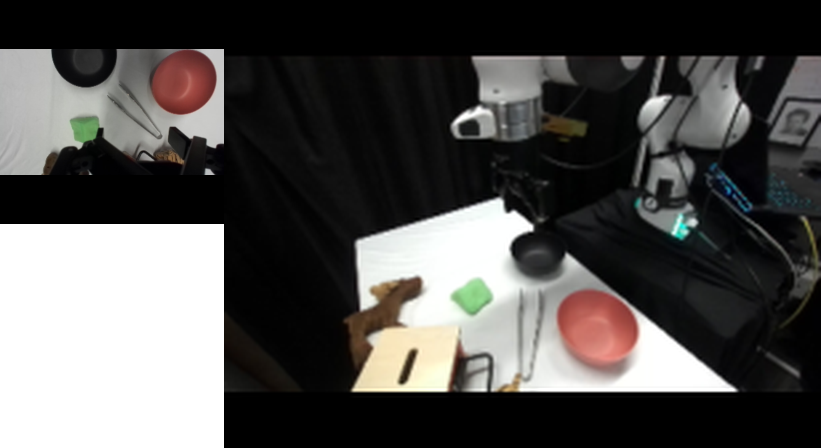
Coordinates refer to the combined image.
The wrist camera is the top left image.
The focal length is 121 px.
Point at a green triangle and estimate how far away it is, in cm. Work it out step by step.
Location: (84, 128)
Endpoints: (73, 130), (99, 126)
Span in pixels = √((99 − 73)² + (130 − 126)²) = 26 px
True span ≈ 8.8 cm
Distance = focal length × true span / span in pixels = 121 × 8.8 / 26 = 41.0 cm
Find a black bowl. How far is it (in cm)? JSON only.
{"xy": [84, 65], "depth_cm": 38.6}
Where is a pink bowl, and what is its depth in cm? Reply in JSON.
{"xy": [184, 81], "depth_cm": 38.4}
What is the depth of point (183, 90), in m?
0.39
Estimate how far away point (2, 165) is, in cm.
47.0
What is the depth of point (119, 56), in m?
0.38
